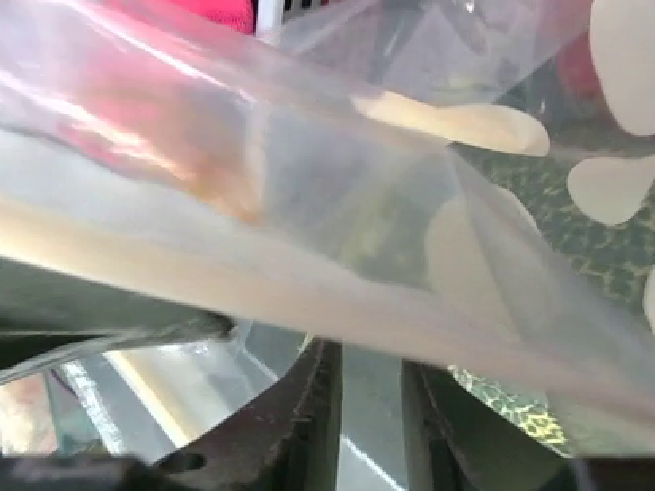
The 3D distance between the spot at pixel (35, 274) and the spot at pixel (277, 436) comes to 1.8 inches.
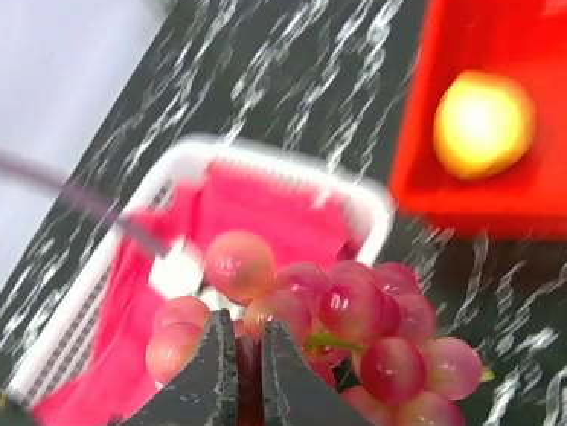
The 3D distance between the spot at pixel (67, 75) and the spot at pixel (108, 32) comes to 4.0 inches.
